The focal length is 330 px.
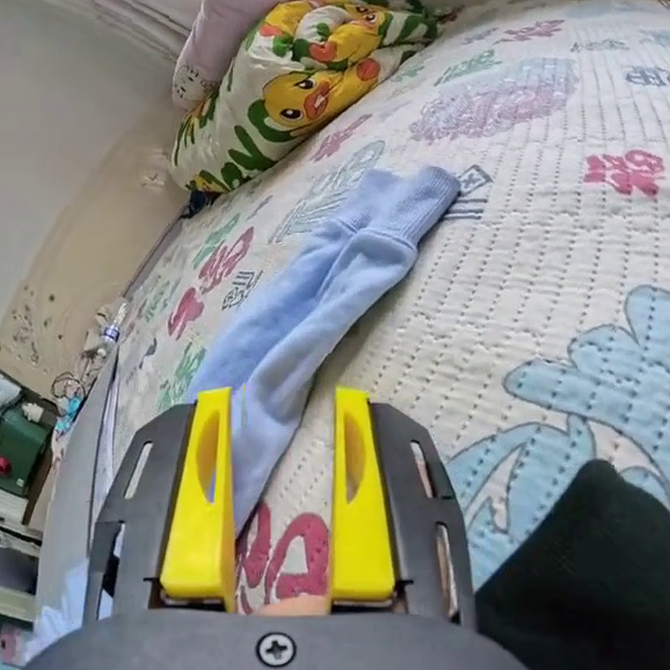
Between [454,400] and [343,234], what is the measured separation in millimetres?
214

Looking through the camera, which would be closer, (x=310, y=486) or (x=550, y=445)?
(x=550, y=445)

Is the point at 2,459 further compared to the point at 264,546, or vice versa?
the point at 2,459

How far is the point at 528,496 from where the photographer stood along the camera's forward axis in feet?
0.41

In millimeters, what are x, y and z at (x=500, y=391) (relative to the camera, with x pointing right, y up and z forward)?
(90, -27, 166)

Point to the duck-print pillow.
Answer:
(292,89)

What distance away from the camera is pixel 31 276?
1.80 m

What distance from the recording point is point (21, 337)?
1774 millimetres

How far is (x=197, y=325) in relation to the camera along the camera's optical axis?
0.58 m

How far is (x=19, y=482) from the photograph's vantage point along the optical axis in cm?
154.9

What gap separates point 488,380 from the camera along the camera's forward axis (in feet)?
0.57

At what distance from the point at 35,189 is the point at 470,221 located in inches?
116.94

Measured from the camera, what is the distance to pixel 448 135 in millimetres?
366

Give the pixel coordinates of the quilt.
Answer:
[652,217]

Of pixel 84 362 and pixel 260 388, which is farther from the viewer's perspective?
pixel 84 362

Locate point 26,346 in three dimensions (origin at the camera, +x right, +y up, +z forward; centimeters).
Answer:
(-233.8, 3.0, 179.5)

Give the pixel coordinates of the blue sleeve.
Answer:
(315, 298)

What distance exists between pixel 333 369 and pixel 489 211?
181mm

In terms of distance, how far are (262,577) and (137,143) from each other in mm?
2953

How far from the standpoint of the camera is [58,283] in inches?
75.12
